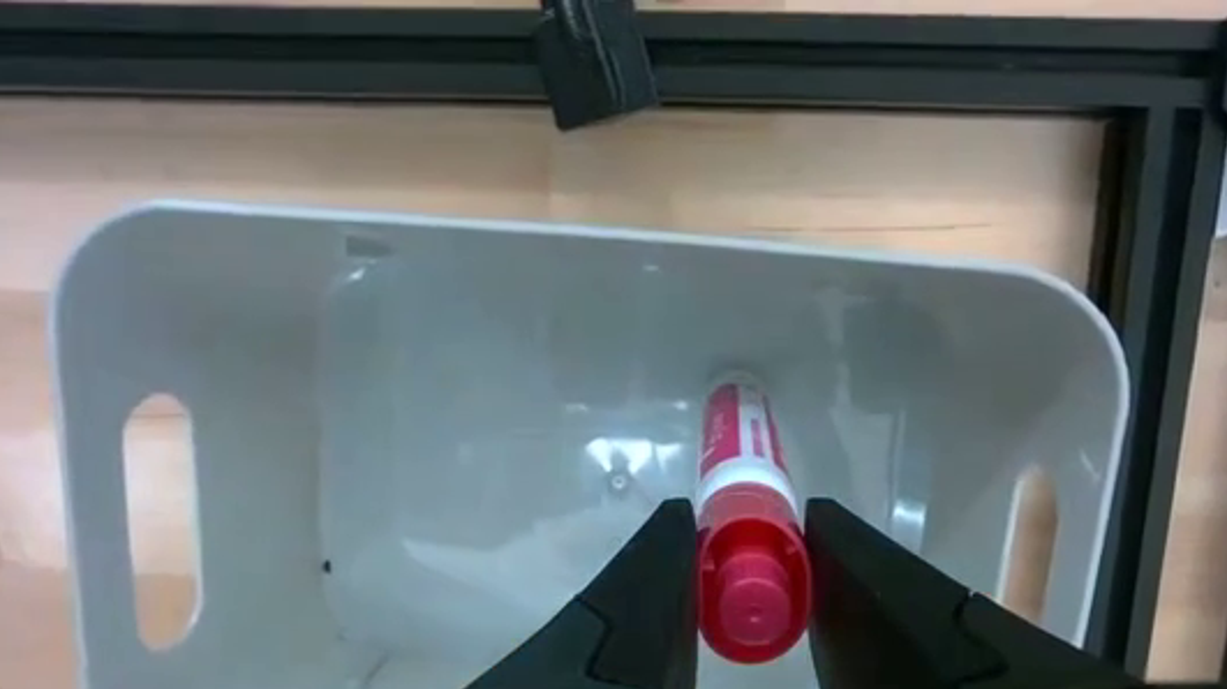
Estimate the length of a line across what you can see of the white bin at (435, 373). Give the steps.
Real size ≈ 19.5 cm
Edges: (65, 452), (1118, 435)
Size in the image = sqrt((1118 - 65)^2 + (452 - 435)^2) = 1053 px
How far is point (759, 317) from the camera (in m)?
0.212
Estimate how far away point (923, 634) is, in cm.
6.7
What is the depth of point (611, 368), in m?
0.217
